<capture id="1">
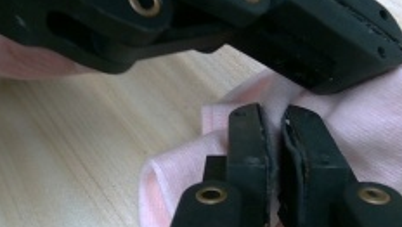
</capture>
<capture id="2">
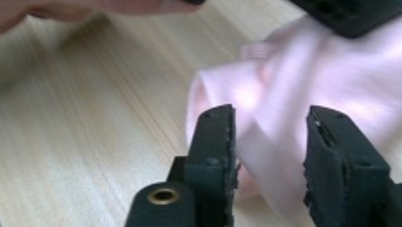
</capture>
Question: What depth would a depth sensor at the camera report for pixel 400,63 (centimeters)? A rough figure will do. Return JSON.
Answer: {"result_cm": 11}

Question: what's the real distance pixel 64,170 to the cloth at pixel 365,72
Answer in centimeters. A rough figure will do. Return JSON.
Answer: {"result_cm": 13}

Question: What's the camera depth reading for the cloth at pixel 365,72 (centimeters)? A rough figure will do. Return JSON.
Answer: {"result_cm": 11}

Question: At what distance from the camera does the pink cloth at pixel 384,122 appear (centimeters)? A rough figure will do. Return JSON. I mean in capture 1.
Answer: {"result_cm": 8}

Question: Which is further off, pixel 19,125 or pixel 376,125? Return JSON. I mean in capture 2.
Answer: {"result": "pixel 19,125"}

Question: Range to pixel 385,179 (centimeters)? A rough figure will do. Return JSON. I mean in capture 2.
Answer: {"result_cm": 7}

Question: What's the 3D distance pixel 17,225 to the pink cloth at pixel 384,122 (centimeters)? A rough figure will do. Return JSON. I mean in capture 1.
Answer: {"result_cm": 13}

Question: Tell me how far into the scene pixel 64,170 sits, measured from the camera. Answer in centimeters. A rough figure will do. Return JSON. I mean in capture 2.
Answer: {"result_cm": 17}

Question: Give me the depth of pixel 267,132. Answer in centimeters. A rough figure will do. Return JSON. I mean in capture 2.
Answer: {"result_cm": 10}

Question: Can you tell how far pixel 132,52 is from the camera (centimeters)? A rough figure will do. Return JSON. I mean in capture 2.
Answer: {"result_cm": 19}

